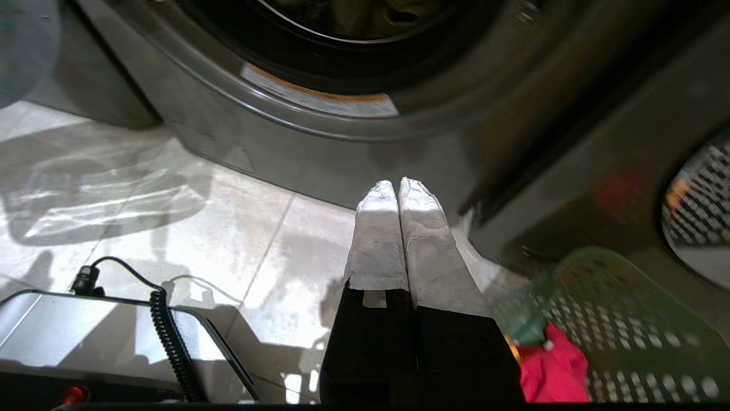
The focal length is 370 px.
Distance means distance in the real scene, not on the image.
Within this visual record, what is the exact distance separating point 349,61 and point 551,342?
0.610 m

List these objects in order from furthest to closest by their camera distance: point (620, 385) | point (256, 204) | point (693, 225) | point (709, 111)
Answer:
point (256, 204) → point (620, 385) → point (693, 225) → point (709, 111)

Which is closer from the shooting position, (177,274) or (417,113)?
(417,113)

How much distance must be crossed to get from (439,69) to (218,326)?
2.052 feet

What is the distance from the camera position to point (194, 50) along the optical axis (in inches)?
20.90

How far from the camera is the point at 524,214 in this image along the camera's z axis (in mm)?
620

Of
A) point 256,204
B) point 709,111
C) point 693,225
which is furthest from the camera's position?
point 256,204

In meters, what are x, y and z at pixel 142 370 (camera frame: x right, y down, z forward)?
(-0.297, 0.220, 0.484)

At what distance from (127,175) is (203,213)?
20.0 cm

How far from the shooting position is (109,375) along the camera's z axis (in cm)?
47.8

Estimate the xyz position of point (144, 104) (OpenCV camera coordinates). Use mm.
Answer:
(-473, -216, 779)

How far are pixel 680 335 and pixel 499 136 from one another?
40.0 cm

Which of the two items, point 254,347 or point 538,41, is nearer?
point 538,41

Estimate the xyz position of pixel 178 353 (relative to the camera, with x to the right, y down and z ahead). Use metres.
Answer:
(-0.244, 0.194, 0.475)

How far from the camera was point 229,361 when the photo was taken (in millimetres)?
507

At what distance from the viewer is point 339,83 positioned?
52.1 centimetres

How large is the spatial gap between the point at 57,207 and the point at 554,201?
38.57 inches

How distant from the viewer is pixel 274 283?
0.764m

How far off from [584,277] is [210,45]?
2.206 ft

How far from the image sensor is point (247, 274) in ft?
2.514

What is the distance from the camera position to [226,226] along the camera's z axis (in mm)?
799

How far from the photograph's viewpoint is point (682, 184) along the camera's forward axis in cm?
39.7

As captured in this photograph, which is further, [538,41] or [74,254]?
[74,254]
